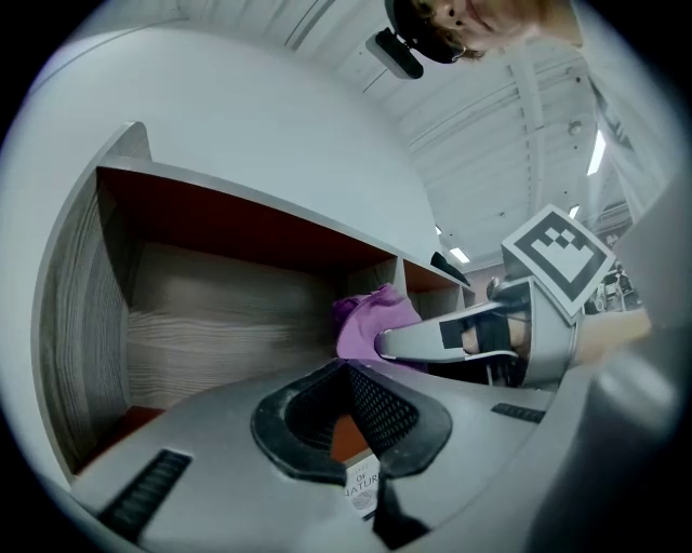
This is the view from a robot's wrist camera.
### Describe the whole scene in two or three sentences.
A wood-grain shelf unit with reddish-brown inner surfaces stands against a pale wall, and a purple cloth is at its middle. A grey gripper with black padded jaws fills the bottom of the view, while another gripper carrying a black and white square marker reaches in from the right. Part of a person's face is visible at the top, below a white ceiling with lights.

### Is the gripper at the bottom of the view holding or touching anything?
Nothing that can be clearly seen.

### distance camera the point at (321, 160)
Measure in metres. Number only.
0.358

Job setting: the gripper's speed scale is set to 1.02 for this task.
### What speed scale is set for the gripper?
1.02

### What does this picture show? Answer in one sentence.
A fisheye view from a gripper shows a wood-grain shelf unit with a purple cloth in it, a second gripper reaching in, and a person above.

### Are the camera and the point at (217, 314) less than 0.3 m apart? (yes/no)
Yes.

